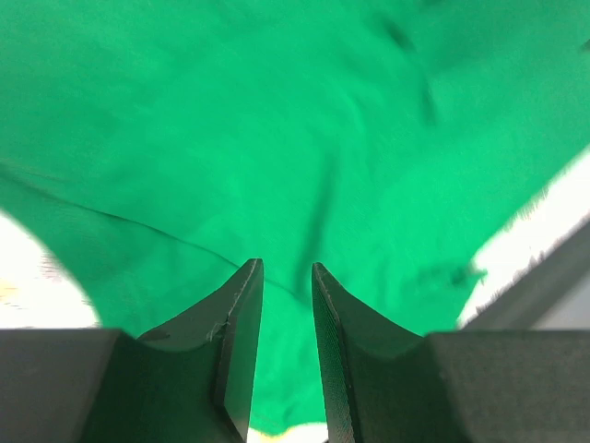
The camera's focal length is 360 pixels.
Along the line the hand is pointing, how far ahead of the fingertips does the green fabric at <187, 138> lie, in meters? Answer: About 0.059 meters
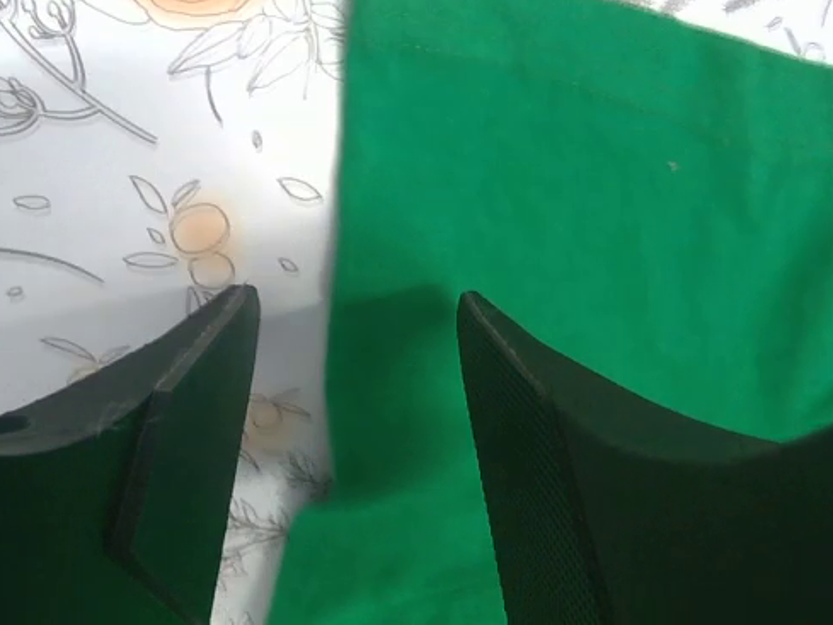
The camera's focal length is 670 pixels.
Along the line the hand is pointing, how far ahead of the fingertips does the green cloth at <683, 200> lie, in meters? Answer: About 0.034 meters
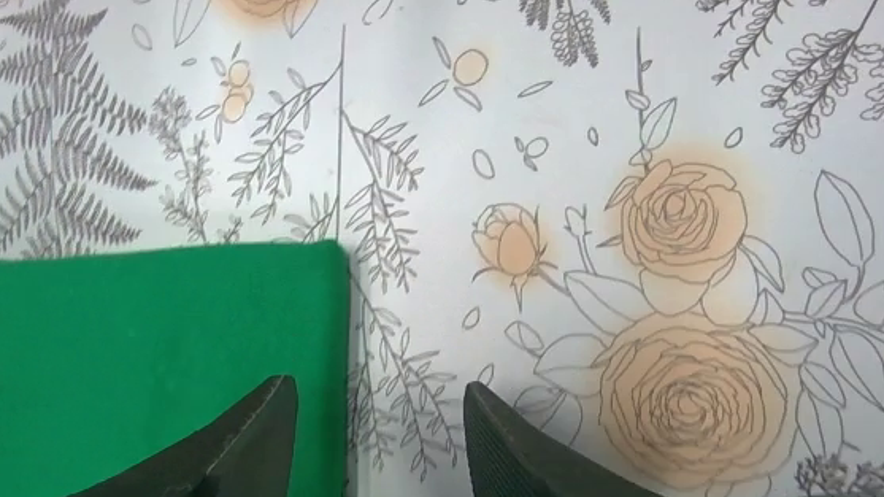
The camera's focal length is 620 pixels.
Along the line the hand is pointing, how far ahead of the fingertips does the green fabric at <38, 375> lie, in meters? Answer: About 0.030 meters
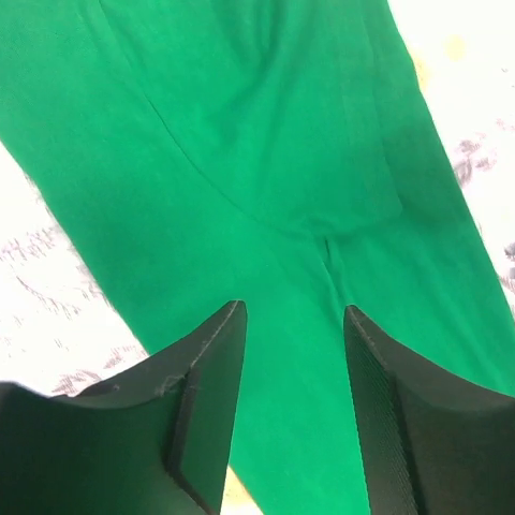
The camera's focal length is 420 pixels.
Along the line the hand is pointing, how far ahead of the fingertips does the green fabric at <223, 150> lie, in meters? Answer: About 0.113 meters
